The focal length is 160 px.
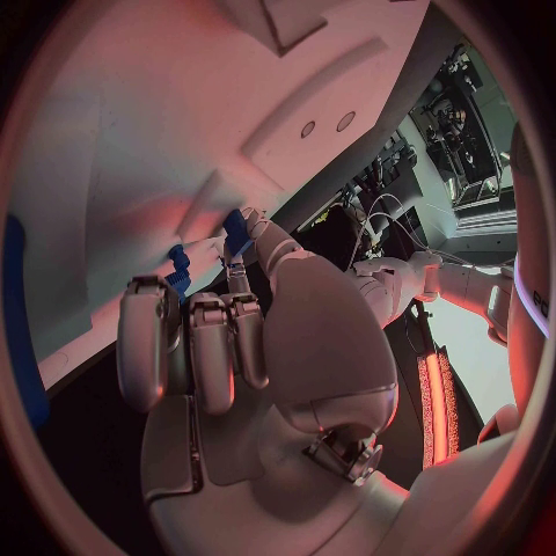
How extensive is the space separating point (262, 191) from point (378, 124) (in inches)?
9.70

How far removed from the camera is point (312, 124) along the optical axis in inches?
3.33

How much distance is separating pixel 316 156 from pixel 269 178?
5.9cm

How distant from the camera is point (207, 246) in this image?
16.1 centimetres

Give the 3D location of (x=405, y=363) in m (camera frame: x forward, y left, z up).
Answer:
(1.332, -1.539, -0.795)

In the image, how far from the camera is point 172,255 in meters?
0.111

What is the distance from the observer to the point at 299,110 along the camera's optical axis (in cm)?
6.7

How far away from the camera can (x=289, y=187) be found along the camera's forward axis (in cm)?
16.6

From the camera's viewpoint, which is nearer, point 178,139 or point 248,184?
point 178,139

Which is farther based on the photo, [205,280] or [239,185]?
[205,280]

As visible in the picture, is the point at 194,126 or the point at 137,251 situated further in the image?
the point at 137,251

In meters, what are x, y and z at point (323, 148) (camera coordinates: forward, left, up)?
(0.132, -0.050, 0.104)

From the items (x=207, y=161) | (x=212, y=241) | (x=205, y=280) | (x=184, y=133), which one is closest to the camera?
(x=184, y=133)

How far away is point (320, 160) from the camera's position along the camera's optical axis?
156 millimetres

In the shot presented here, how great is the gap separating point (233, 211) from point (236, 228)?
0.041 feet

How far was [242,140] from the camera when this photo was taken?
7.2 cm

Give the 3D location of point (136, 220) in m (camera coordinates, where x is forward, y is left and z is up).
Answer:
(0.059, 0.070, 0.023)

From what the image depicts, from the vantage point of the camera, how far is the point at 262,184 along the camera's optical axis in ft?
0.424

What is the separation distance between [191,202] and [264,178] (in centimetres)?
6.5

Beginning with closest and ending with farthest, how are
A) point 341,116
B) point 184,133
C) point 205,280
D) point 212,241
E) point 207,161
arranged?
point 184,133, point 207,161, point 341,116, point 212,241, point 205,280

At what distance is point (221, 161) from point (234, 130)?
1.7cm

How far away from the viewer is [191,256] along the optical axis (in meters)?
0.150
